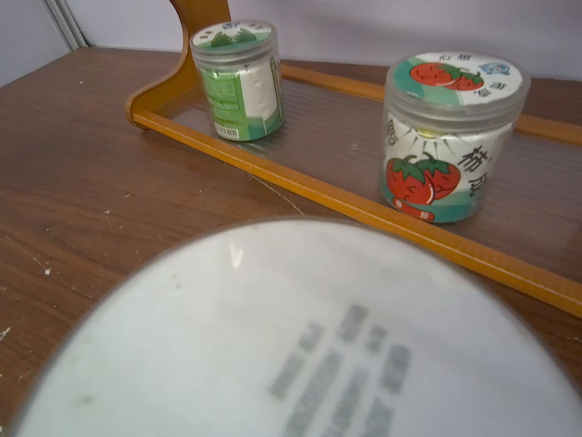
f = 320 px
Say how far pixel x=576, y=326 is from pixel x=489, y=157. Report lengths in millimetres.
108 millimetres.
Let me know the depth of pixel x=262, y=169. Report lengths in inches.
11.5 inches.
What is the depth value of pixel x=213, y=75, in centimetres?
29.0 centimetres.
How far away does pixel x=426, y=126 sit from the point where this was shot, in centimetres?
19.3 centimetres.
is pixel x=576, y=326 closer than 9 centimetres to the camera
No.
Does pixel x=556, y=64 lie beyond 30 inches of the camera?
No.
